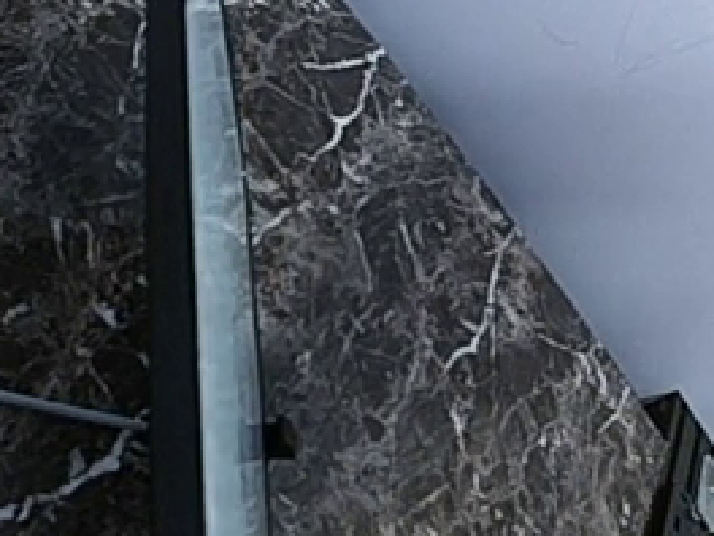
The spot at (398,461) is how far from the camera?
a. 19.8 in
b. 9.0 in
a.
Give me the depth of the spot at (404,404).
a. 41.1 in
b. 20.9 in
b.
Which sits in front relative to the camera, the spot at (699,17) or the spot at (109,204)?
a. the spot at (699,17)
b. the spot at (109,204)
b.
is the spot at (393,328) closer than 30 in to the camera
a. Yes
b. No
a.
